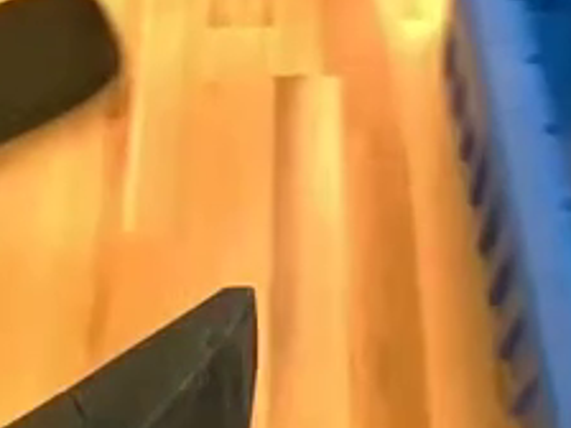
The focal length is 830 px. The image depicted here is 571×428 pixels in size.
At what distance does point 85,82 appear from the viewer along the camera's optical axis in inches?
20.89

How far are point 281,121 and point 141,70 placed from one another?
0.333ft

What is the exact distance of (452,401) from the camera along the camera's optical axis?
1.512 ft

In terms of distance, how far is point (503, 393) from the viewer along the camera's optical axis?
461 millimetres

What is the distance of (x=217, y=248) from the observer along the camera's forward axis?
0.503 meters

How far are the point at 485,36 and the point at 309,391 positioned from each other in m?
0.231

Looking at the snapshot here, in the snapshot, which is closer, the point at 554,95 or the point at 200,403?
the point at 200,403

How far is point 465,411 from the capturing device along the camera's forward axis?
458mm

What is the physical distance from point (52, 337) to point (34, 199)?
0.292ft

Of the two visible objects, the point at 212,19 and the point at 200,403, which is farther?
the point at 212,19

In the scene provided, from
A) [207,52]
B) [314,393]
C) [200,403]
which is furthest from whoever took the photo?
[207,52]

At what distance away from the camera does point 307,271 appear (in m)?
0.495

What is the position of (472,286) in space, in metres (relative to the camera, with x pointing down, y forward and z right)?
(0.043, 0.489, 0.113)

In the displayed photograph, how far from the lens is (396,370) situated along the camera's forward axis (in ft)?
1.537

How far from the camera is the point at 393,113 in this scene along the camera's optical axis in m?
0.542

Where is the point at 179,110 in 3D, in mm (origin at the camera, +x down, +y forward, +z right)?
(-67, 545, -67)

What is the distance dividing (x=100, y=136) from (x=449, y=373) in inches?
10.32

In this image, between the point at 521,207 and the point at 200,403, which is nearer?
the point at 200,403

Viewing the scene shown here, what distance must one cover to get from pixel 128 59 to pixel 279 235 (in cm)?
16.5

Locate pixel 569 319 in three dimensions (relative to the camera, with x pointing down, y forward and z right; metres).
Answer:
(0.035, 0.265, 0.093)

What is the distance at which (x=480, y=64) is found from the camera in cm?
31.9

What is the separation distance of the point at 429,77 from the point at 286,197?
0.132m

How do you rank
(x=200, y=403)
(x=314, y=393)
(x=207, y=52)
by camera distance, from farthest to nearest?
1. (x=207, y=52)
2. (x=314, y=393)
3. (x=200, y=403)
